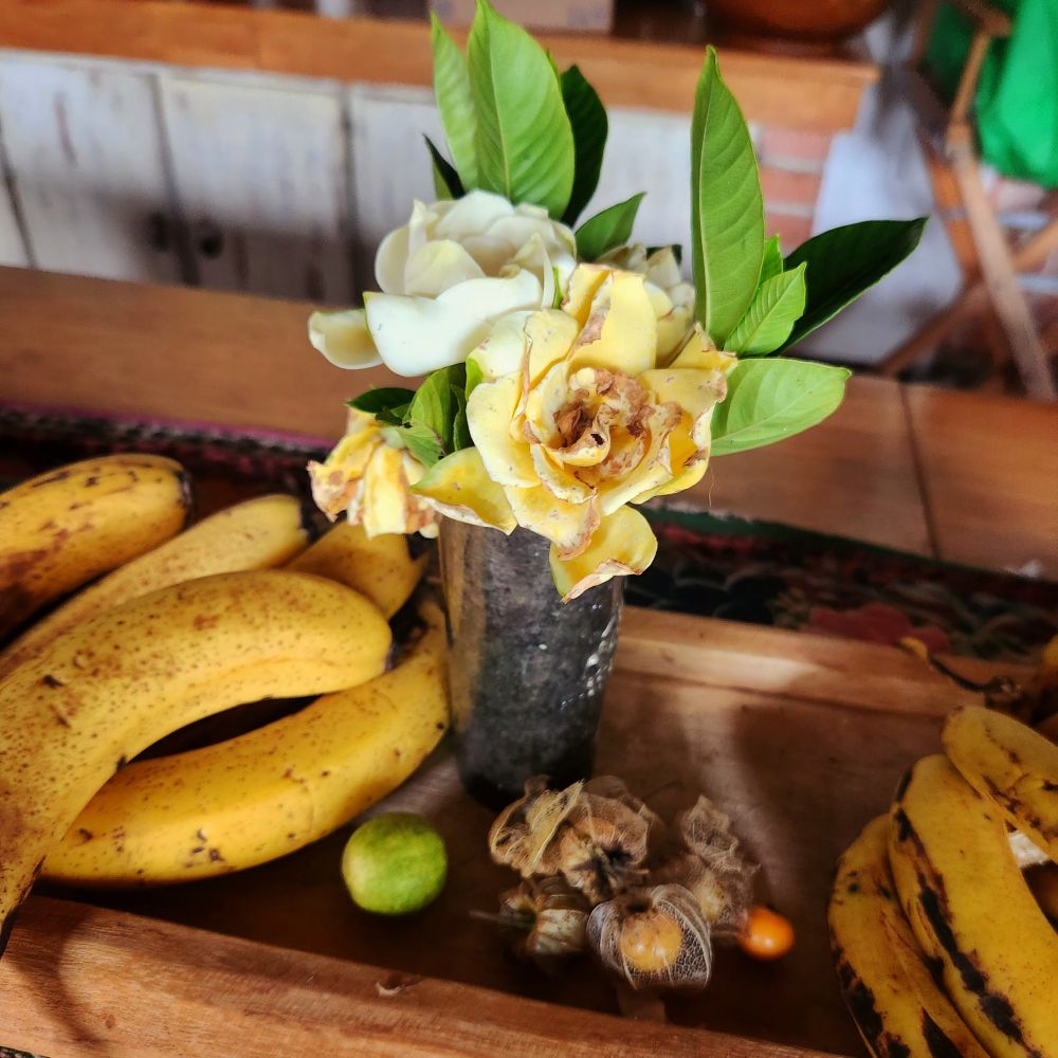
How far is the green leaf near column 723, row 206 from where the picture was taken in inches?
16.8 inches

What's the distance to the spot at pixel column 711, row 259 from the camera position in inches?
17.2 inches

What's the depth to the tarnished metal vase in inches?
20.4 inches

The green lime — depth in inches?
20.1 inches

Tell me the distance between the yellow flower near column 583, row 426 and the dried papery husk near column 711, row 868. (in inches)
7.0 inches

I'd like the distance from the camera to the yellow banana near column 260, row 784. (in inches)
20.5 inches

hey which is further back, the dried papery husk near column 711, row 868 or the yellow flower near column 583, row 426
The dried papery husk

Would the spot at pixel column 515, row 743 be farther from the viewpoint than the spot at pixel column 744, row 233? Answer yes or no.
Yes

